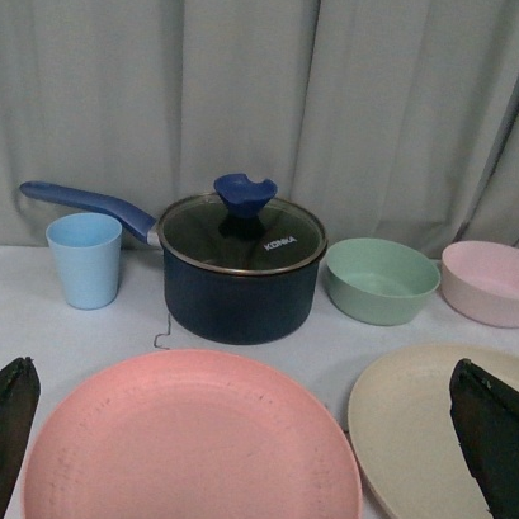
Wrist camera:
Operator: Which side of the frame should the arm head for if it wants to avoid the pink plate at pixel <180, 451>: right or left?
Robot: right
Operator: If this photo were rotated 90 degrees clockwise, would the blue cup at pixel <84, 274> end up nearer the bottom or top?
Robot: top
